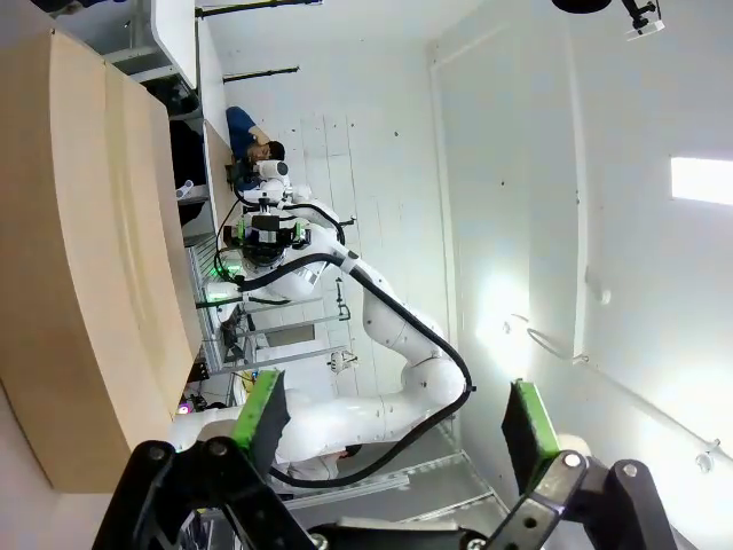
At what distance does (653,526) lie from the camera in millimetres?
72

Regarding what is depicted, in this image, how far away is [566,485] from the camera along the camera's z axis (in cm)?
8.9

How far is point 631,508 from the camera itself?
0.262 feet

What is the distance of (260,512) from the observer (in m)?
0.08

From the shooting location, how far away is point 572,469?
94 mm

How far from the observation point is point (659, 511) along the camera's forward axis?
7.6cm

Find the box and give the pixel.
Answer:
[81,251]

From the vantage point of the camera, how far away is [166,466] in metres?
0.10
